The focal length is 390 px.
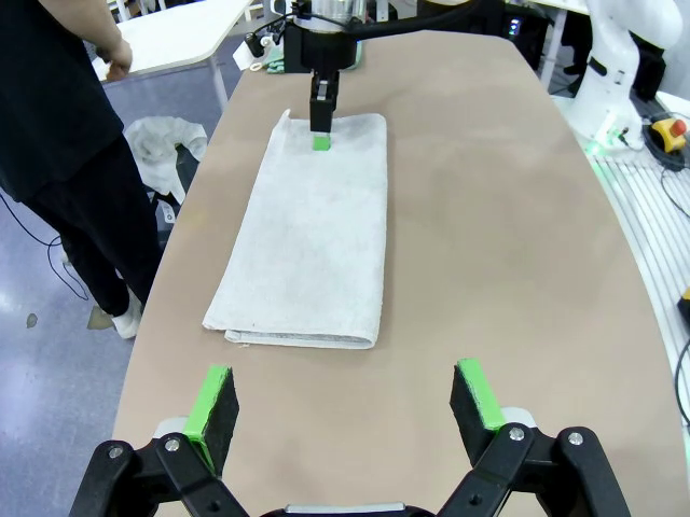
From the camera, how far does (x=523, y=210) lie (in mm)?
458

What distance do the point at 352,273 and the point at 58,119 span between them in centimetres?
60.7

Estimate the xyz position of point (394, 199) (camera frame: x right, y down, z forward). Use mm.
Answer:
(62, -81, 477)

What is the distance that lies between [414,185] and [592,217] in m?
0.249

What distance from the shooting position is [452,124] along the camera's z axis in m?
0.566

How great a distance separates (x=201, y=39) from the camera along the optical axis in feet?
2.902

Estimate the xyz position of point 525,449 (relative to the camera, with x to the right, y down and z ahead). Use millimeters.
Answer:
(45, 46, 83)

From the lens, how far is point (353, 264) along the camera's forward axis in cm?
42.2

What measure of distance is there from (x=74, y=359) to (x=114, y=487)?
1649 mm

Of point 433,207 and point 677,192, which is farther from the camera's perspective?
point 677,192

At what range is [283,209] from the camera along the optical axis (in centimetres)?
47.5

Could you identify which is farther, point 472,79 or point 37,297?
point 37,297

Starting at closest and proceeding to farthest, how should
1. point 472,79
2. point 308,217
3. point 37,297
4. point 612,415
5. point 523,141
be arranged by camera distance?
1. point 612,415
2. point 308,217
3. point 523,141
4. point 472,79
5. point 37,297

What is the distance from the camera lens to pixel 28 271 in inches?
62.09

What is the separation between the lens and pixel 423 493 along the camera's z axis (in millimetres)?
286

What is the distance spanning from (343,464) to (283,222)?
0.925 ft

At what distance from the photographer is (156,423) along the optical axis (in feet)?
1.075

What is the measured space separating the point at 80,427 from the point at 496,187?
153.9 centimetres

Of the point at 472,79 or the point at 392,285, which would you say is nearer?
the point at 392,285

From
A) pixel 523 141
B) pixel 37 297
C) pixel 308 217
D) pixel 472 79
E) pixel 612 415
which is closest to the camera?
pixel 612 415

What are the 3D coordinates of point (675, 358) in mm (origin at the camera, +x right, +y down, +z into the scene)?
(541, 151, 459)

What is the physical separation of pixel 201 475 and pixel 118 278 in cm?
126.8

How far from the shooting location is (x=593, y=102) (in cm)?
69.1
